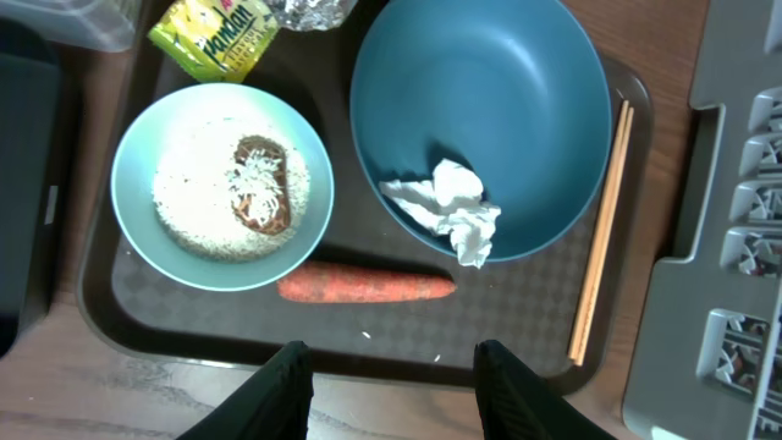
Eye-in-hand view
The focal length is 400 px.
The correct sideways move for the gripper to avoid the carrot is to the right.
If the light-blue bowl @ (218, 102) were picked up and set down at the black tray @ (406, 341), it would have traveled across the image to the right.
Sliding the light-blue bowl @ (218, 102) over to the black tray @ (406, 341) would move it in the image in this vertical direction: down.
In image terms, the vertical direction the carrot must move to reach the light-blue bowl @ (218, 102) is up.
